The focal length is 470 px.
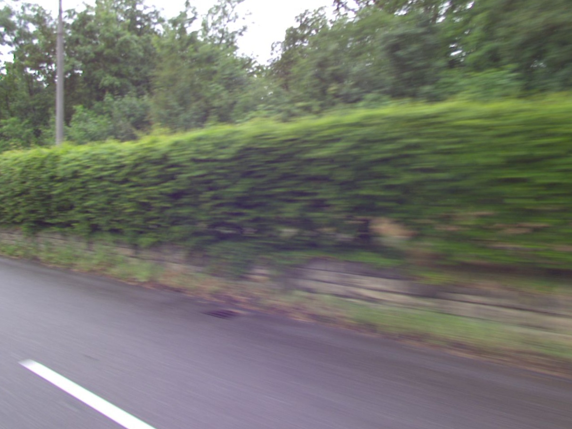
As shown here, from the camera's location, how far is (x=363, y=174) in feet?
19.1

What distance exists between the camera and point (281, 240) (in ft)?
23.3

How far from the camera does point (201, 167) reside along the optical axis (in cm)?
727

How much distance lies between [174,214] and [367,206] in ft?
12.1

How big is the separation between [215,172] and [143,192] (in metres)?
2.12

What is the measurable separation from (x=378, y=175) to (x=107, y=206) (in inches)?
234

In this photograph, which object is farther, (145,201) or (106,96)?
(106,96)

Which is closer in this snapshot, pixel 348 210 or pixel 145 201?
pixel 348 210

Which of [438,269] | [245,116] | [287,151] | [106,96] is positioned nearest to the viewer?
[438,269]

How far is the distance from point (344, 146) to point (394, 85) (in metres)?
8.70

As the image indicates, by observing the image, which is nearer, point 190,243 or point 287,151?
point 287,151

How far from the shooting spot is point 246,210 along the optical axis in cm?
712

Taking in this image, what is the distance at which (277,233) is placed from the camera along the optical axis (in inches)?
297

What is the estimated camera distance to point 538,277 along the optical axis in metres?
5.33

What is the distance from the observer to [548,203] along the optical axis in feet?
16.1

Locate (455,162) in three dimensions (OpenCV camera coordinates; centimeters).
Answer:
(179, -55, 522)

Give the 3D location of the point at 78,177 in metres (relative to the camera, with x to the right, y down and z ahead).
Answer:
(-4.54, -0.78, 9.82)

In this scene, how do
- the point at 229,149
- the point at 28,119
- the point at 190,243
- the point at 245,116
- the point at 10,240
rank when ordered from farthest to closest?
the point at 28,119 > the point at 245,116 > the point at 10,240 > the point at 190,243 > the point at 229,149

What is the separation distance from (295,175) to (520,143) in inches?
108

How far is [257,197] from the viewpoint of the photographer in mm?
6808

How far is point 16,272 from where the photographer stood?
12.1 meters

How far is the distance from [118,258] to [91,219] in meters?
1.16

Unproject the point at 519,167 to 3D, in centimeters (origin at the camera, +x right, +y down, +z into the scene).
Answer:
(230, -47, 496)
